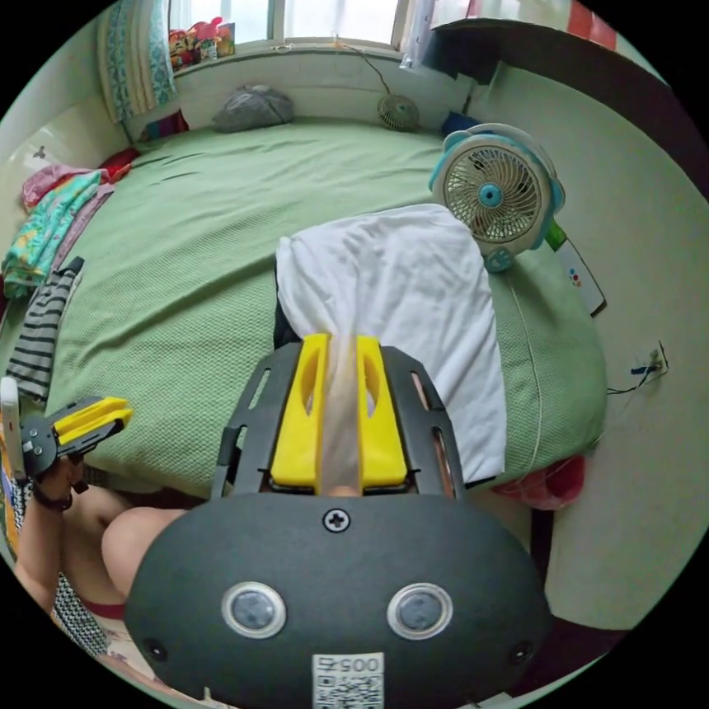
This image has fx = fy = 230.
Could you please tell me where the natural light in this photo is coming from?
The window at the top
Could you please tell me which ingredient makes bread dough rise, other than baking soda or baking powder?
Yeast
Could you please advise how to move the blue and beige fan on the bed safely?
Switch it off first, then lift it by its frame while keeping the cord clear.
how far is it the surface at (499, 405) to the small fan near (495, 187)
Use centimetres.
43.0 cm
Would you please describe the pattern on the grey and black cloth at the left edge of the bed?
Horizontal stripes
